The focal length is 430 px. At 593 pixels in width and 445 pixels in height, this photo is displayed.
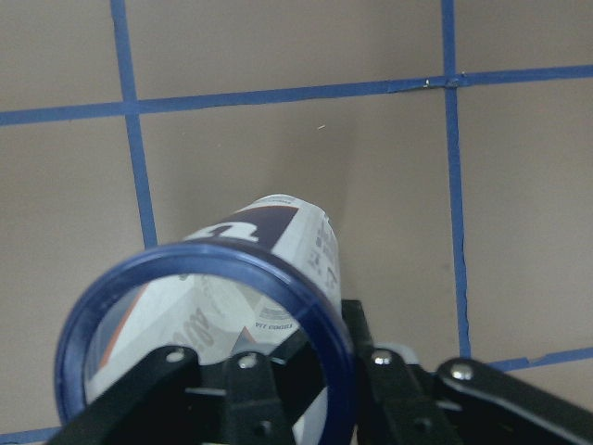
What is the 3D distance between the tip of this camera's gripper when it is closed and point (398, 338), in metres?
0.198

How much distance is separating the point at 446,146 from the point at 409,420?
27.2 cm

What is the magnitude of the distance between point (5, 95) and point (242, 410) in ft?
1.019

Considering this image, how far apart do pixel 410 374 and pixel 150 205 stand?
252 mm

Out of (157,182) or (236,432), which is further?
(157,182)

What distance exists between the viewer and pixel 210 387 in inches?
4.08

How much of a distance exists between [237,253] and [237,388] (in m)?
0.035

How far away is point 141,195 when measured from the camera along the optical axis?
12.23 inches

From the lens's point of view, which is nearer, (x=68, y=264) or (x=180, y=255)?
(x=180, y=255)

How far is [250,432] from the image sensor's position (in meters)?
0.079

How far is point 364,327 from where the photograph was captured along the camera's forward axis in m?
0.140

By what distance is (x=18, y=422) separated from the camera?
32.3cm

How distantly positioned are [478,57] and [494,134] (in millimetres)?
58

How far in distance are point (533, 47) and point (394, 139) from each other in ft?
0.406

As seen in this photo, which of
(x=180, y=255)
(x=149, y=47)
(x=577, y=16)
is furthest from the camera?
(x=577, y=16)

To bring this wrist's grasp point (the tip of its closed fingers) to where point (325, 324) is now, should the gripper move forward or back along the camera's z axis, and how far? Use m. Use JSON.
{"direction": "back", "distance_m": 0.044}

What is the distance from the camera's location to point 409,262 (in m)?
0.332

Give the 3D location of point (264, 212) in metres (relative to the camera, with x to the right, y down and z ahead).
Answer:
(-0.018, -0.004, 0.197)

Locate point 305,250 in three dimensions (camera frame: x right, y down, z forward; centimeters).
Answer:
(0.0, 1.0, 15.2)

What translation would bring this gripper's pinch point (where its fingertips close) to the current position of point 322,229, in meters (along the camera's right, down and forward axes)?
(-0.002, -0.034, 0.056)

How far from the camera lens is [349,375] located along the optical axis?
116 mm

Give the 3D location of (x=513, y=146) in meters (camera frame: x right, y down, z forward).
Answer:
(0.159, -0.056, 0.328)

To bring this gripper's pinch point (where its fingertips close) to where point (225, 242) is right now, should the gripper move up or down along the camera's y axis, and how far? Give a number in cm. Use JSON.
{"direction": "up", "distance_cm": 3.3}

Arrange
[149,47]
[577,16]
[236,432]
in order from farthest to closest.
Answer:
[577,16]
[149,47]
[236,432]

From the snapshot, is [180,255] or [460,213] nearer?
[180,255]

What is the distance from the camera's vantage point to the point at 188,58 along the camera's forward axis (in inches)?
11.89

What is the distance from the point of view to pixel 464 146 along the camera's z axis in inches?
12.80
